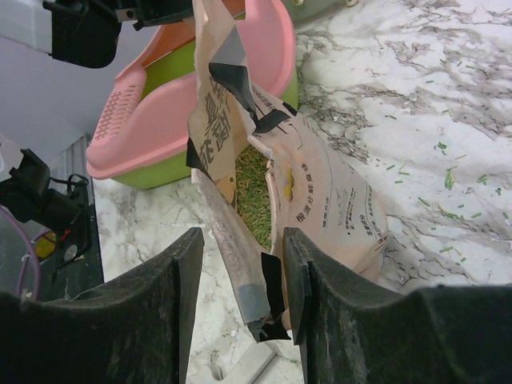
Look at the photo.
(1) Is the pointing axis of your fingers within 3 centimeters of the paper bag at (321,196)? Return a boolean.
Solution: False
